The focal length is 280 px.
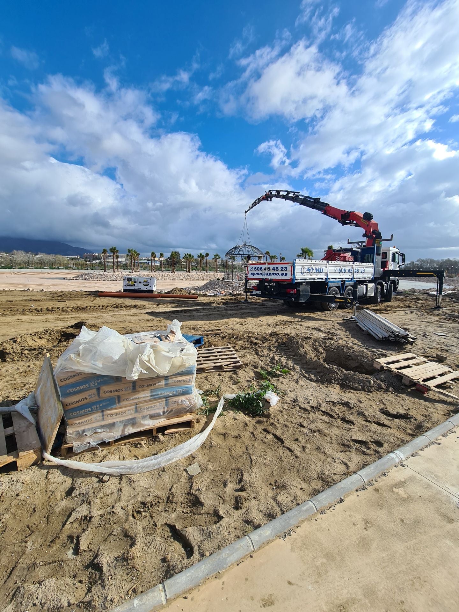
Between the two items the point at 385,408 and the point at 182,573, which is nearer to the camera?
the point at 182,573

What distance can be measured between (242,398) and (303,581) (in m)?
2.40

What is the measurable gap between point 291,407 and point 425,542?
217 cm

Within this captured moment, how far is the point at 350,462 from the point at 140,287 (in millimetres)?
18142

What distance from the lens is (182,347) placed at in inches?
136

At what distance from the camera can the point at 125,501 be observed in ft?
8.13

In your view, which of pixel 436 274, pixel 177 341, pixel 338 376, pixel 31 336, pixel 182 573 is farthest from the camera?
pixel 436 274

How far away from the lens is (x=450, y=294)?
20.6 meters

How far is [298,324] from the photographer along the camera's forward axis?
378 inches

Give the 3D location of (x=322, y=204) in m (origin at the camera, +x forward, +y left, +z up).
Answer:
(15.18, -5.12, 5.56)

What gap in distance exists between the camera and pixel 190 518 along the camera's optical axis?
7.66 ft

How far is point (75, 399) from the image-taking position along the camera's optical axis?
2.92 meters

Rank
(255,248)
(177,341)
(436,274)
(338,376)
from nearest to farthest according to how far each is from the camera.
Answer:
(177,341) → (338,376) → (436,274) → (255,248)

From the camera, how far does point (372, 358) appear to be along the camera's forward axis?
5930 millimetres

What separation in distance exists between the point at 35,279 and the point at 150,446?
3661 cm

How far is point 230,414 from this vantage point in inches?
155

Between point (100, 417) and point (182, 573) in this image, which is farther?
point (100, 417)

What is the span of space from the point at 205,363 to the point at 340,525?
3.64 meters

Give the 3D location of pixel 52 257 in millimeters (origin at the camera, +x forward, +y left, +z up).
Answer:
(79688, 51028, 14008)

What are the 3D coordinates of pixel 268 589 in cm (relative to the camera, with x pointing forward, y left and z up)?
(179, -25, -184)

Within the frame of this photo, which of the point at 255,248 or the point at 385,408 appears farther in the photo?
the point at 255,248

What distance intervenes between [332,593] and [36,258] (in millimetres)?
88384

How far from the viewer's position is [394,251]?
15.1m
